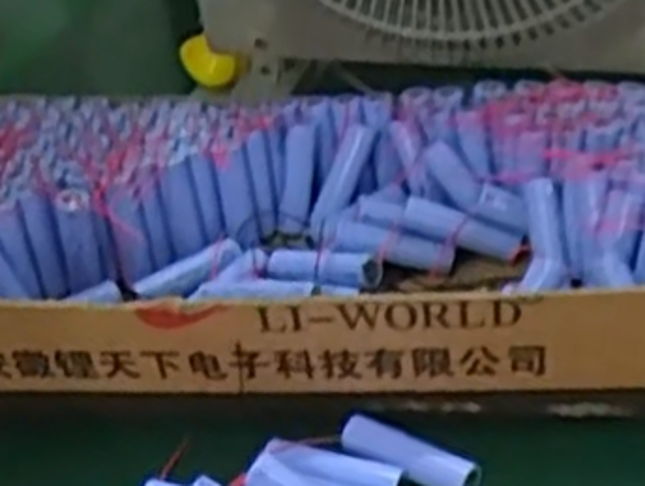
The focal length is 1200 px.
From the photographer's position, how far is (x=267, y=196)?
67.1 cm

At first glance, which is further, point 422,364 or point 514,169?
point 514,169

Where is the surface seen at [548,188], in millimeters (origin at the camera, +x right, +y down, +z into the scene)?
(115, -28, 609)

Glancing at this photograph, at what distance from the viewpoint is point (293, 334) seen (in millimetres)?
533

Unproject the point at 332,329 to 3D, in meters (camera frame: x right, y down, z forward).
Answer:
(0.005, 0.038, 0.527)

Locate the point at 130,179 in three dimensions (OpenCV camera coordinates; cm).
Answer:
(-10.3, -3.4, 64.7)

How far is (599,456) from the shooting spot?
1.735 feet

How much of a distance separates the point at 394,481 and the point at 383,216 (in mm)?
178

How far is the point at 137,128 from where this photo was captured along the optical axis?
684 millimetres

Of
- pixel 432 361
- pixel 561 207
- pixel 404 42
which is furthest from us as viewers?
pixel 404 42

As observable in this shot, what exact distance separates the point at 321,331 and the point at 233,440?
7.7 centimetres

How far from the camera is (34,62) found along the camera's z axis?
5.384 ft

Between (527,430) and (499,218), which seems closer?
(527,430)

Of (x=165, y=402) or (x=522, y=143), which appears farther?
(x=522, y=143)

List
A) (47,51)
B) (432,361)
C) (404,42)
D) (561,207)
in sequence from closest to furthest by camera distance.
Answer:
(432,361) → (561,207) → (404,42) → (47,51)

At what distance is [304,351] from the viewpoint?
537mm

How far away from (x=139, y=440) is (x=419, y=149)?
0.219m

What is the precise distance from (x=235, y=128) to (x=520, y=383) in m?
0.233

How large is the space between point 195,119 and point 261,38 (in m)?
0.136

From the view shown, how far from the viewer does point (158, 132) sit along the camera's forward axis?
2.231 ft

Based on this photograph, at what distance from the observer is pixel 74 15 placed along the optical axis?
5.157 feet

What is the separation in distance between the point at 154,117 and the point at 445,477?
28.9 centimetres

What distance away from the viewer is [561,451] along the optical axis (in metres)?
0.535
